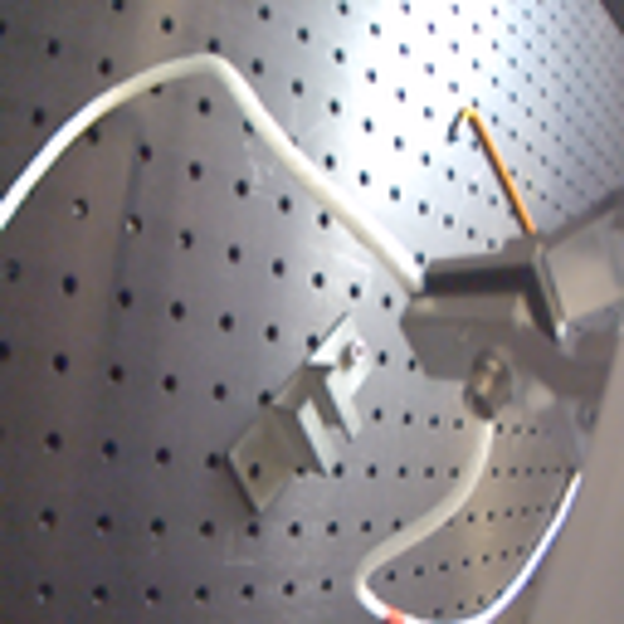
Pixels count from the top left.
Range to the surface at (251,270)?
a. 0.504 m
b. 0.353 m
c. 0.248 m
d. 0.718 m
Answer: c
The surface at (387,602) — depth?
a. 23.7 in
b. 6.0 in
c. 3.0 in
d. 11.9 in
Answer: d
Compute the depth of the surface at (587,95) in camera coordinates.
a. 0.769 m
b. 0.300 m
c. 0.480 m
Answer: c
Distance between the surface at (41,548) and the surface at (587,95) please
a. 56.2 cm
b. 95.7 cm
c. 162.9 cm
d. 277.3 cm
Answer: a
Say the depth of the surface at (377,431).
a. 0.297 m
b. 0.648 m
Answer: a
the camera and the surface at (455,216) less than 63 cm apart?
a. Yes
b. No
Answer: a
